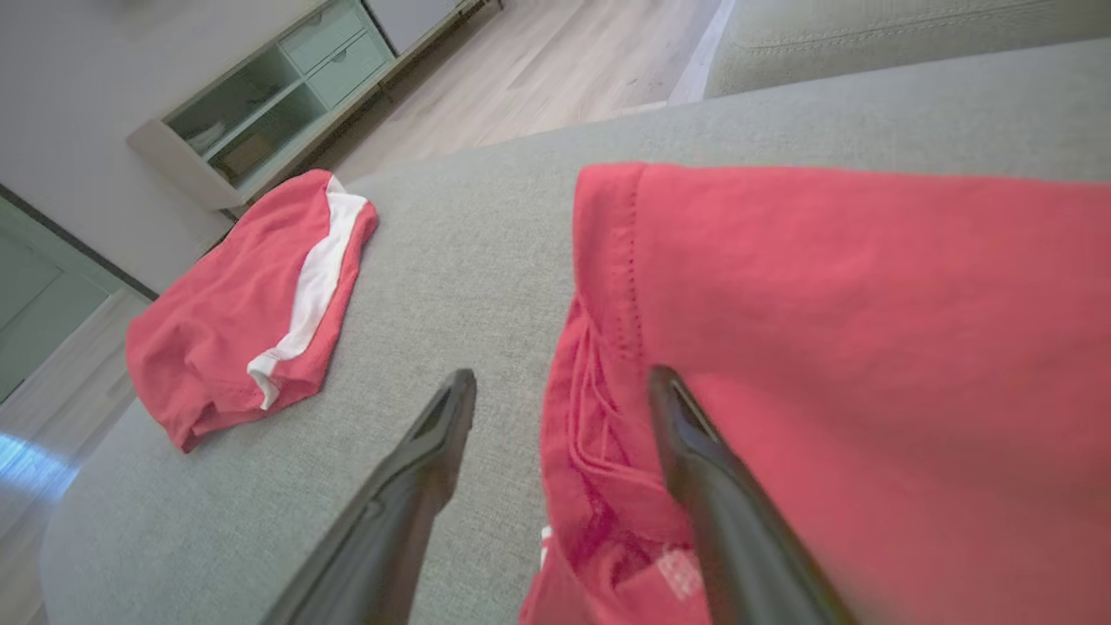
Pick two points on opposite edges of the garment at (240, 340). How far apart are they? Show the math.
Physical span ≈ 20.3 cm
Endpoints: (157, 421), (375, 211)
Span in the image = √((375 − 157)² + (421 − 211)²) = 303 px
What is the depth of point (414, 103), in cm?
197.1
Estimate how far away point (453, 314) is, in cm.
22.1
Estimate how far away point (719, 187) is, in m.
0.10
